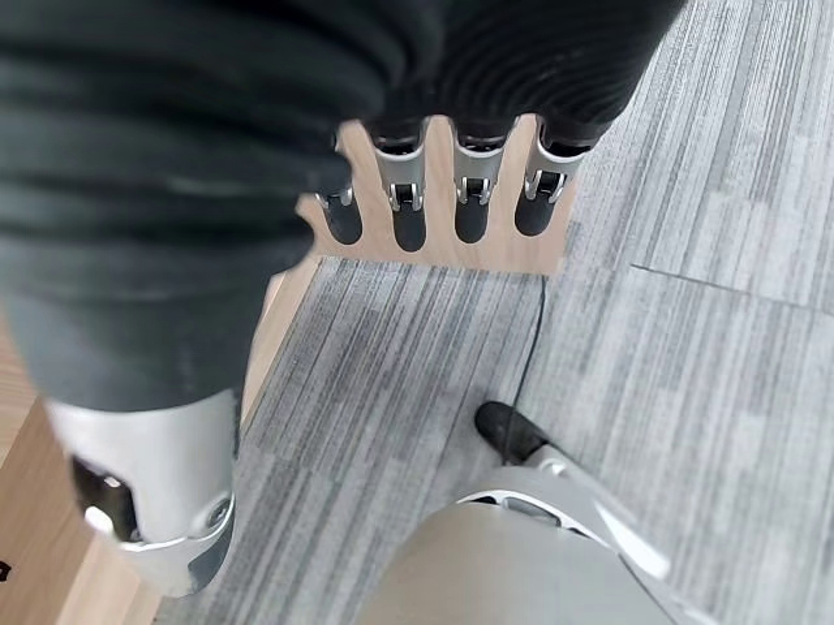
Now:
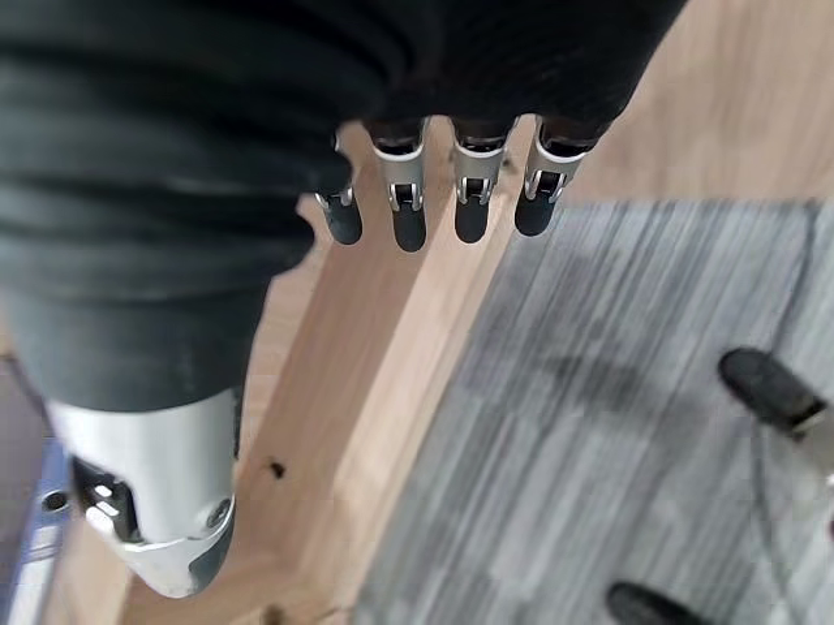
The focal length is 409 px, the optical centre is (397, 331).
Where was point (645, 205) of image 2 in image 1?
[424, 268]
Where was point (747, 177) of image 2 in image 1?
[491, 251]
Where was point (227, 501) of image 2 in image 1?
on the gripper
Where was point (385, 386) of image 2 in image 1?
hidden
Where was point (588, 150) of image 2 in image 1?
on the gripper
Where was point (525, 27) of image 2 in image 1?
on the gripper
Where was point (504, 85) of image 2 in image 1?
on the gripper
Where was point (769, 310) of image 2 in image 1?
[514, 362]
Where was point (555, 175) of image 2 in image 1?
on the gripper
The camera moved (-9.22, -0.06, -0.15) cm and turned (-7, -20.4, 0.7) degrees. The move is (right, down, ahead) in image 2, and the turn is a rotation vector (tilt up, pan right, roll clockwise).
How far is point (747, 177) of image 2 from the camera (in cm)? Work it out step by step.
Match in image 1: (491, 251)
Lens distortion: small
Without the rotation = (491, 251) rotated by (7, 20.4, -0.7) degrees = (672, 176)
Shift in x = 672 - 747 = -75 px
Pixels from centre = 672 - 397 = 275 px
Depth = (focal length * move right - pixels from centre * move ahead) / shift = (409 * (-9.22) - 275 * (-0.15)) / (-75) = (-3770.98 - (-41.25)) / (-75) = -3729.73 / (-75) = 49.7 cm
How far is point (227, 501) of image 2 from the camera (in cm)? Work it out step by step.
Match in image 1: it moves with the camera, so can't triangulate
Estimated depth: about 9.2 cm
